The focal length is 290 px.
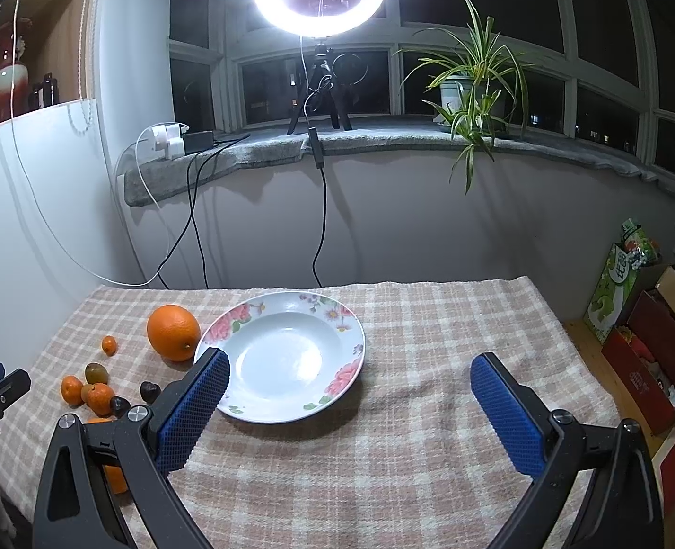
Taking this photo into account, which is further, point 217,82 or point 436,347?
point 217,82

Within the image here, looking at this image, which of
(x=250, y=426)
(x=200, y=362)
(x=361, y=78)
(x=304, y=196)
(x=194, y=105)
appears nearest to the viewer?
(x=200, y=362)

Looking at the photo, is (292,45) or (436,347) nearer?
(436,347)

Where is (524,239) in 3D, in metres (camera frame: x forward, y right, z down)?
(0.512, 0.386, -0.071)

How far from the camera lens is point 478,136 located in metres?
0.318

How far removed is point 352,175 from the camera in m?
0.478

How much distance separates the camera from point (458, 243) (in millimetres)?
531

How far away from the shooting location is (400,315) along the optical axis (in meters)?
0.355

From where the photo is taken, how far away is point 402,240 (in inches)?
21.20

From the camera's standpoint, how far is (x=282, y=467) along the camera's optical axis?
0.652 ft

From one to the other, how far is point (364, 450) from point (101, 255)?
63.5 cm

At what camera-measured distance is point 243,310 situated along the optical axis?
338 mm

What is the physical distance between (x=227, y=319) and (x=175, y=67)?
3.103 ft

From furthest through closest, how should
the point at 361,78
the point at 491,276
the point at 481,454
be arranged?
the point at 361,78 → the point at 491,276 → the point at 481,454

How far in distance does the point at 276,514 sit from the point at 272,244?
0.472m

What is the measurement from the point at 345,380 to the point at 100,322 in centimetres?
42.5

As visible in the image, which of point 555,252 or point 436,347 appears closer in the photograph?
point 436,347

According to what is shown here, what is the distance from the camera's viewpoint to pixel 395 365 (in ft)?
0.950

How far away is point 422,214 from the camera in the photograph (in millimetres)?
506

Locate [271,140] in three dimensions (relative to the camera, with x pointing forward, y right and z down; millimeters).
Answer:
(457, -116, -230)

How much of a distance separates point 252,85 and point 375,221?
1.000 m

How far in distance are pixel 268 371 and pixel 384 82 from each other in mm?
1147

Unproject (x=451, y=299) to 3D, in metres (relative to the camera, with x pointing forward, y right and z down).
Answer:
(0.372, 0.153, 0.034)
